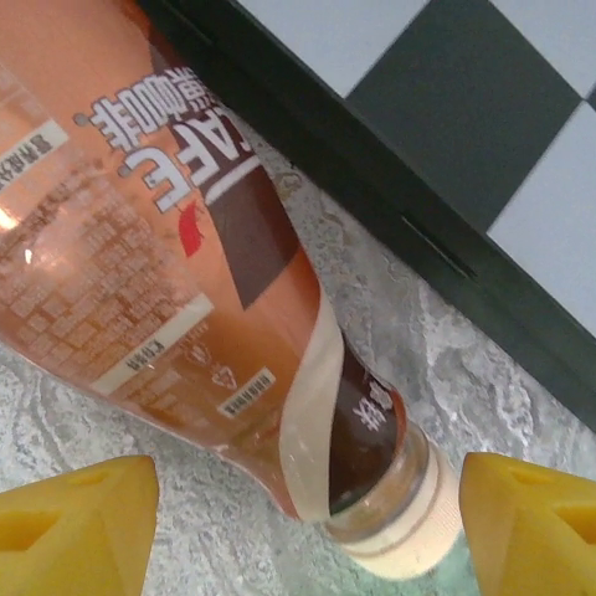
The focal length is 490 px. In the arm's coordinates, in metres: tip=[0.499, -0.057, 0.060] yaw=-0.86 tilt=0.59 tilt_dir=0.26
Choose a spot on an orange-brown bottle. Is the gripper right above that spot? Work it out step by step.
Orange-brown bottle: at (86, 199)
Going straight down, the gripper lands at: (307, 482)
Error right in the image ≈ -0.037 m
Error up in the image ≈ 0.046 m
Image right, in the arm's axes = (cos(yaw), sin(yaw)) = (cos(-0.86), sin(-0.86)) = (0.652, -0.758)
Image up, in the arm's axes = (-sin(yaw), cos(yaw)) = (0.758, 0.652)
Move = error right × image right + error up × image up = -0.037 × (0.652, -0.758) + 0.046 × (0.758, 0.652) = (0.011, 0.058) m
Target = tip + move = (0.499, -0.057) + (0.011, 0.058) = (0.510, 0.001) m
Length of the move = √(0.011² + 0.058²) = 0.059 m
Lined up (within 0.02 m)? 0.059 ≥ 0.02, so no
